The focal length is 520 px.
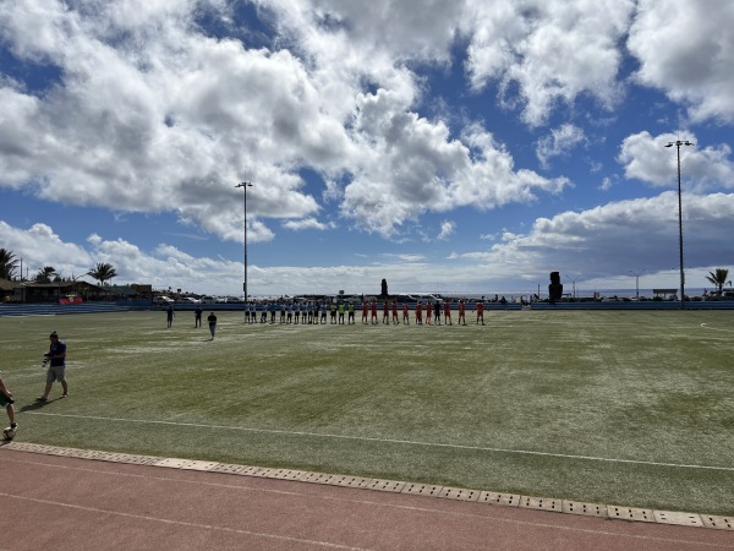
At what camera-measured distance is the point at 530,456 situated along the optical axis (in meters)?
7.34

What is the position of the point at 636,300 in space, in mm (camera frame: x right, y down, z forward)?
(31324, 2912, 60125)

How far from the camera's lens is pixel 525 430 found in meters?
8.59

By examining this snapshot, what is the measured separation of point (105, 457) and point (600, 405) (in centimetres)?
880

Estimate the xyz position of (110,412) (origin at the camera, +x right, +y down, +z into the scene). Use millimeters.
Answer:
(-5093, 2711, 10289)

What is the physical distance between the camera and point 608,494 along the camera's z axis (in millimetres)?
6035

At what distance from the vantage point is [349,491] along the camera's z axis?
20.3ft

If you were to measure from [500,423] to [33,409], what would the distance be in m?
9.34

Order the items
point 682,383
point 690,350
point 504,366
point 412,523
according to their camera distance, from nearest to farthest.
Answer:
1. point 412,523
2. point 682,383
3. point 504,366
4. point 690,350

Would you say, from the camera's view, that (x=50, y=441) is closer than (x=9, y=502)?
No

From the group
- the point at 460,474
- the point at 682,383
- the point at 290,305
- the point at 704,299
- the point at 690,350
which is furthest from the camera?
the point at 704,299

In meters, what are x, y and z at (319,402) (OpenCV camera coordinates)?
(-0.99, 2.65, 10.84)

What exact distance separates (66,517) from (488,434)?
5.94 metres

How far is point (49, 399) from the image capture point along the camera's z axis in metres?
11.5

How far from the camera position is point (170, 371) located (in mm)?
14977

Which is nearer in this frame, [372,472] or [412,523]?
[412,523]

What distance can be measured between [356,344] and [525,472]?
14951 millimetres

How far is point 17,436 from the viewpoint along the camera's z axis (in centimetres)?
876

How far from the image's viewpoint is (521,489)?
244 inches

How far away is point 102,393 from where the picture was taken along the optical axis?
39.4 feet

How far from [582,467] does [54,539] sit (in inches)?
246

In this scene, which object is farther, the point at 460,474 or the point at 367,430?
the point at 367,430

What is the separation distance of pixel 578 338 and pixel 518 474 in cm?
1783
